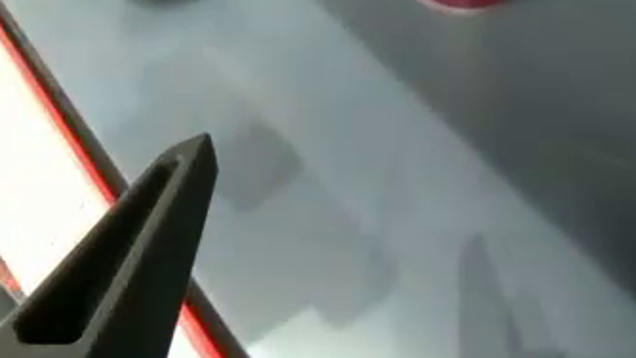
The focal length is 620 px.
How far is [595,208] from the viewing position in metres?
0.27

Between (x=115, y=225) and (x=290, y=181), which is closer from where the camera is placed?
(x=115, y=225)

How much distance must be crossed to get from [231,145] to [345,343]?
0.12 metres

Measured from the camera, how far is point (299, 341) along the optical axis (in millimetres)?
282

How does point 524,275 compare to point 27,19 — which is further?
point 27,19

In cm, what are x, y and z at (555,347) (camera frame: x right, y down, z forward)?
(10.0, 7.1, 25.2)

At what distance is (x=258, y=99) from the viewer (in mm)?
342

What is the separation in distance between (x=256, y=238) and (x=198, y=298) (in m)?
0.04

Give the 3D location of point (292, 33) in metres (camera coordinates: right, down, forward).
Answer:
(-0.013, -0.082, 0.356)

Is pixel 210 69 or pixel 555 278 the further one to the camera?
pixel 210 69

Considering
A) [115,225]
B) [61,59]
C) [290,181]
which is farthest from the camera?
[61,59]

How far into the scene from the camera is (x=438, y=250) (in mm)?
282

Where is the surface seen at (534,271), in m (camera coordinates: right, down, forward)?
(0.096, 0.041, 0.267)

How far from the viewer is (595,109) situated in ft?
0.96

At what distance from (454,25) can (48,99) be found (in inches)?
8.86

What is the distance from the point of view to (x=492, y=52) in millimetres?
320

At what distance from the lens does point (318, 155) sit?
0.32 metres

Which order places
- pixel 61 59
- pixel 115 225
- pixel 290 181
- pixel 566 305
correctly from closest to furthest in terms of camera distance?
1. pixel 115 225
2. pixel 566 305
3. pixel 290 181
4. pixel 61 59

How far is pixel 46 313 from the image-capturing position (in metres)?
0.09

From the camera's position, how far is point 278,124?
332mm

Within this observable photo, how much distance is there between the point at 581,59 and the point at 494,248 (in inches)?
4.43

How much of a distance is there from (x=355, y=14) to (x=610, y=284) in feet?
0.66

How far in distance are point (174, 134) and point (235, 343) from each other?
0.12 metres
